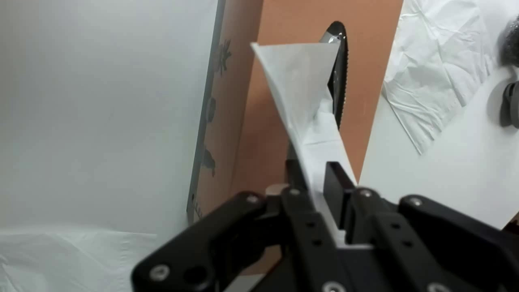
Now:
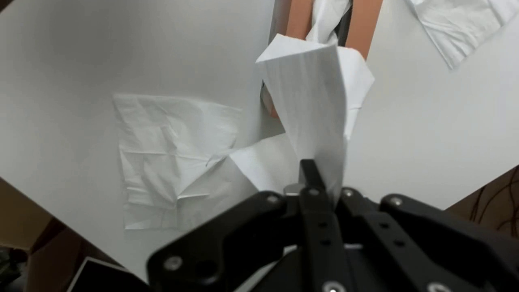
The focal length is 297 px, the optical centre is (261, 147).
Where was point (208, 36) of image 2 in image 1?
[94, 124]
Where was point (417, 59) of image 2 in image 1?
[387, 145]
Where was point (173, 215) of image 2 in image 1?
out of view
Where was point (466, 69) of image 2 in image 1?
[434, 154]
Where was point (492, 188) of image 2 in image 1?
hidden
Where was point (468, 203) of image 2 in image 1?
hidden
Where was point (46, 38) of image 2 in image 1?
out of view
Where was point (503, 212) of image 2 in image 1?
hidden
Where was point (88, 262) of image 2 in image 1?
out of view
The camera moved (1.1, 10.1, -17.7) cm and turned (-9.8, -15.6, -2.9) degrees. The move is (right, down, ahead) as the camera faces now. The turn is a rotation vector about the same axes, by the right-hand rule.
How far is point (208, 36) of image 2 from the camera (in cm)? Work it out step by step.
Match in image 1: (94, 124)
Lens distortion: small
Without the rotation = (94, 124) rotated by (9.8, 15.6, 2.9) degrees = (188, 71)
Parallax in y = 71 − 36 = 35 px
Pixels from centre = 71 − 147 = -76 px
Depth = (focal length × move down − pixels from centre × move ahead) ÷ parallax = (297 × 10.1 − (-76) × (-17.7)) ÷ 35 = (2999.7 − 1345.2) ÷ 35 = 1654.5 ÷ 35 = 47.3 cm
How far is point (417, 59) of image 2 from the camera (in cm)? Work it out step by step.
Match in image 1: (387, 145)
Lens distortion: small
Without the rotation = (387, 145) rotated by (9.8, 15.6, 2.9) degrees = (503, 98)
Parallax in x = 503 − 417 = 86 px
Pixels from centre = 503 − 261 = 242 px
Depth = (focal length × move right − pixels from centre × move ahead) ÷ parallax = (297 × 1.1 − 242 × (-17.7)) ÷ 86 = (326.7 − (-4283.4)) ÷ 86 = 4610.1 ÷ 86 = 53.6 cm
